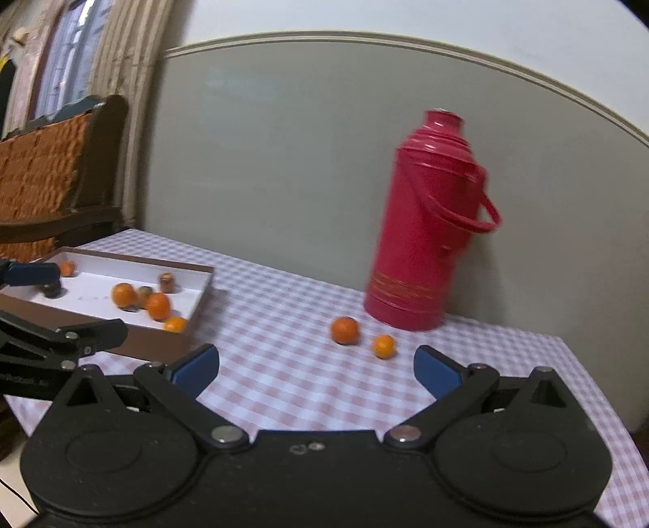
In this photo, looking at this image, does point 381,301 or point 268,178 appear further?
point 268,178

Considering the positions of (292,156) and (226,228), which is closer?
(292,156)

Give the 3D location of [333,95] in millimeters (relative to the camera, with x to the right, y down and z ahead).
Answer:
(34, -382, 567)

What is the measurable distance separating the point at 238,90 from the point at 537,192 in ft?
2.356

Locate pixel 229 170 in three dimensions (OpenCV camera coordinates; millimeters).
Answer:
(-214, -252, 684)

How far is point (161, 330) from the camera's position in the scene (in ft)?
0.950

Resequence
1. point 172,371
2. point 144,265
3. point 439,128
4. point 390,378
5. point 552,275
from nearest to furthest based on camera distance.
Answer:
point 172,371
point 390,378
point 439,128
point 144,265
point 552,275

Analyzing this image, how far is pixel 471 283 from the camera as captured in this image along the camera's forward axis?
0.582 metres

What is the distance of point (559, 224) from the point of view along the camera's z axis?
0.487 m

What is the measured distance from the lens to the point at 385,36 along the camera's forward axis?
493 millimetres

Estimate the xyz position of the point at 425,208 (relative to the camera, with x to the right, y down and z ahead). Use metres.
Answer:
(0.162, -0.099, 0.428)

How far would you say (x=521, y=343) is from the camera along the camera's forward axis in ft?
1.602

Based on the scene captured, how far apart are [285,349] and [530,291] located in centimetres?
53.4

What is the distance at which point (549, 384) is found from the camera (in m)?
0.070

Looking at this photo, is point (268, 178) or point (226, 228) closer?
point (268, 178)

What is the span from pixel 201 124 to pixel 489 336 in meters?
0.828

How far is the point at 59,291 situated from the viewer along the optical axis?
0.359m

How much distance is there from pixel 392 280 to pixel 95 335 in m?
0.434

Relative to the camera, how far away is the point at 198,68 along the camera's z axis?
2.080 ft

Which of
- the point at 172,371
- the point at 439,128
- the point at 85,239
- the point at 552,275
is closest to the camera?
the point at 172,371

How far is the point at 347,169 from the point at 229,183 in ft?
0.957

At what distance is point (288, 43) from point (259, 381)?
702mm

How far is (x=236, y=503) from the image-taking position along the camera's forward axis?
1.47 inches
